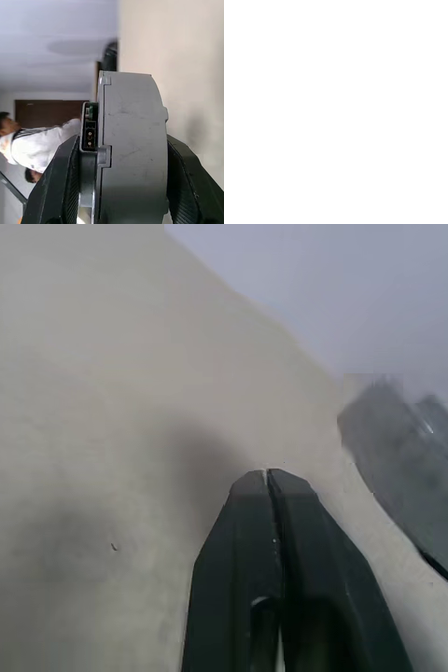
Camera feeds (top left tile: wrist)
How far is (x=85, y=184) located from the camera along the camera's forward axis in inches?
3.31

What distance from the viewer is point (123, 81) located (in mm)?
94

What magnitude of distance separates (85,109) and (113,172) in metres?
0.03

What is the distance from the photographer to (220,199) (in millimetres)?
66

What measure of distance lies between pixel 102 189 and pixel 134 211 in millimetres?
13

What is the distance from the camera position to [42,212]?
0.06 meters

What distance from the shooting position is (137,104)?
8.6cm

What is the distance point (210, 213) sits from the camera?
63 mm

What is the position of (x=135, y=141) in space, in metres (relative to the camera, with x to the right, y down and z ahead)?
(0.008, 0.010, 0.077)

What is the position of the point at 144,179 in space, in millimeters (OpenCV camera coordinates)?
(11, 23, 74)

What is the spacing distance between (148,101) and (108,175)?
3.3 cm

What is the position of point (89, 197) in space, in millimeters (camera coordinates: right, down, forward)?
(-9, 34, 87)

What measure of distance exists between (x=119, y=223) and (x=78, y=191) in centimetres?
2.0

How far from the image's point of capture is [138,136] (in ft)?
0.26

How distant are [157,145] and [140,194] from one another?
1.8 cm

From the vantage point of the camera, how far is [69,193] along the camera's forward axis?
6.7 centimetres

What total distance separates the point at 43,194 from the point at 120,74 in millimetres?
59

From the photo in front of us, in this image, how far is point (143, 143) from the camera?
0.08m
